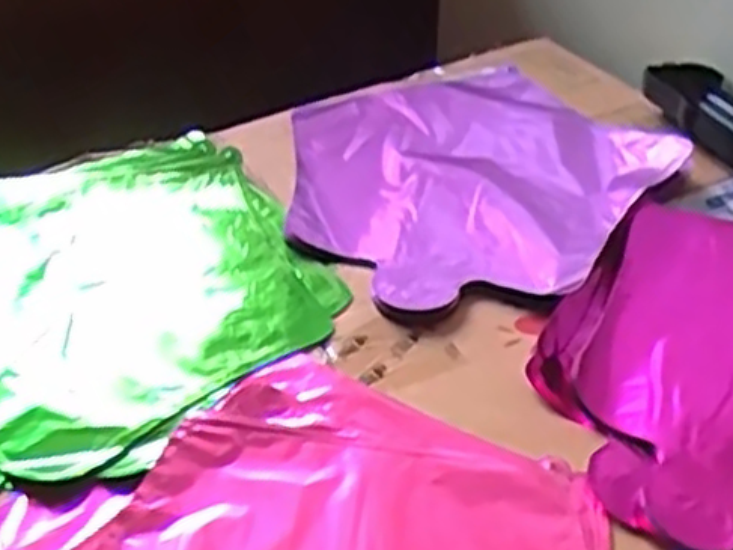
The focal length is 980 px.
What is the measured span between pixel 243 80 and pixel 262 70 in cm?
3.3

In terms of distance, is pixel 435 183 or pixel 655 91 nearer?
pixel 435 183

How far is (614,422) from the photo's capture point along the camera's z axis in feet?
1.46

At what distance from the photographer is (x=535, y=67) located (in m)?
0.76

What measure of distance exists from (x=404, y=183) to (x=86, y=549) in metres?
0.31

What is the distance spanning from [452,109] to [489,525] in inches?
14.91

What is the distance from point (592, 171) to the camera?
0.61 meters

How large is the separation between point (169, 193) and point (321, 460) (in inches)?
9.19

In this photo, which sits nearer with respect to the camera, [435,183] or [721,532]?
[721,532]

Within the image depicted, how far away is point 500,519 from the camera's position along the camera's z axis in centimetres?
40.1

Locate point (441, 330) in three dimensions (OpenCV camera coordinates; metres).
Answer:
(0.038, 0.028, 0.499)

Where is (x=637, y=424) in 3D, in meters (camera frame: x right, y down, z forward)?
(0.120, 0.066, 0.444)

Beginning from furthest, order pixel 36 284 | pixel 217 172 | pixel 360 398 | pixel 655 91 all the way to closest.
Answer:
pixel 655 91 → pixel 217 172 → pixel 36 284 → pixel 360 398

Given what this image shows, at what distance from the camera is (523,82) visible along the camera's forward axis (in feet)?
2.39

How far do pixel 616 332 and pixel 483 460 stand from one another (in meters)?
0.11

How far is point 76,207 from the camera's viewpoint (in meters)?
0.56

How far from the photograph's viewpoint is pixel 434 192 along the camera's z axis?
600 millimetres

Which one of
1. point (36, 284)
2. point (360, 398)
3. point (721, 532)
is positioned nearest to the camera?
point (721, 532)

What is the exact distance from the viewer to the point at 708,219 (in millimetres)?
592

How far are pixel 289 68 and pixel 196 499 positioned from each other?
3.218 ft

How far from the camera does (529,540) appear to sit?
0.39 m

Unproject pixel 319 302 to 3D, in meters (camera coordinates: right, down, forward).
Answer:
(-0.025, 0.014, 0.516)

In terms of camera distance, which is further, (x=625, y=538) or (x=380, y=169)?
(x=380, y=169)
